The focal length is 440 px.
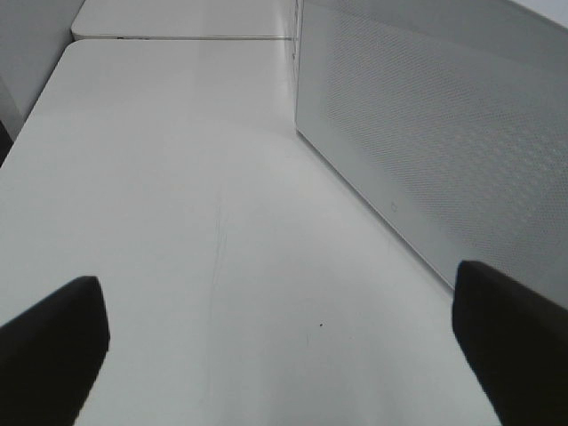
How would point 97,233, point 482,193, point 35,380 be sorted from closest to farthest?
1. point 35,380
2. point 482,193
3. point 97,233

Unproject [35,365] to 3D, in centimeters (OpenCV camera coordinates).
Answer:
(-5.0, 3.0, 9.0)

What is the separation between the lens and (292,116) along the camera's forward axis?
57.7cm

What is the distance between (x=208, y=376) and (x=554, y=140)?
0.300 m

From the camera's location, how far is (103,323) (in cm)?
12.1

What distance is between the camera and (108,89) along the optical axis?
0.604m

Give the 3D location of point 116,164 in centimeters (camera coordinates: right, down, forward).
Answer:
(-19.7, -5.7, 51.3)

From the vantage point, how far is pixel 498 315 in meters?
0.102

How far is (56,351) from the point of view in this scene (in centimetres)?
9.8

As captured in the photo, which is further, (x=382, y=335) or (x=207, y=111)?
(x=207, y=111)

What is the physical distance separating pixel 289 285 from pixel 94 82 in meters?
0.419

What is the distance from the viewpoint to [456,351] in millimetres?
381

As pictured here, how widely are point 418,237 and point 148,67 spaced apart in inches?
18.07

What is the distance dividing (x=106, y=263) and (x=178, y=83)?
11.87 inches

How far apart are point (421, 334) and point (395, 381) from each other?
49mm

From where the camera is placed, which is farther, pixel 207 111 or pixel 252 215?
pixel 207 111

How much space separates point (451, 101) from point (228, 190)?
25.8cm

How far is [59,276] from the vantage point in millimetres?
418

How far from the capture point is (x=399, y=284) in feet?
1.381

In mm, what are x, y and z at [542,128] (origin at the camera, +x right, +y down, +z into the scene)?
(158, -52, 268)

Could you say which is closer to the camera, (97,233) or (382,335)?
(382,335)

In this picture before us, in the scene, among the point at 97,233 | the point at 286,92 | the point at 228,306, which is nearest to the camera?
the point at 228,306

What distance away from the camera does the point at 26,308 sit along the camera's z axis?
39.7cm
